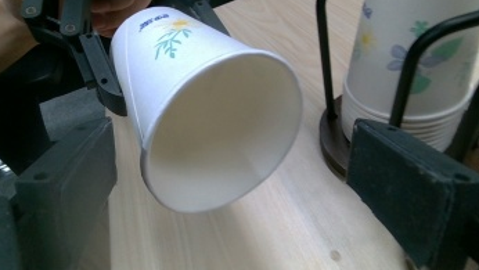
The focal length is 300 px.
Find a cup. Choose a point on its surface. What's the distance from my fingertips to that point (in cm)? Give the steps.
Where the fingertips would meet: at (227, 137), depth ~ 11.2 cm
Cup: at (222, 161), depth ~ 12.5 cm
Ahead = object depth - fingertip depth = 12.5 - 11.2 = 1.3 cm
Right of the fingertips ~ -0.1 cm
Down from the fingertips ~ 1.1 cm
Total distance = sqrt(ahead**2 + right**2 + down**2) = sqrt(1.3**2 + (-0.1)**2 + 1.1**2) = 1.7 cm
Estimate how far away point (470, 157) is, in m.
0.198
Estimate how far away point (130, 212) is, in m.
0.252
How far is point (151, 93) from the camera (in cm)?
9.5
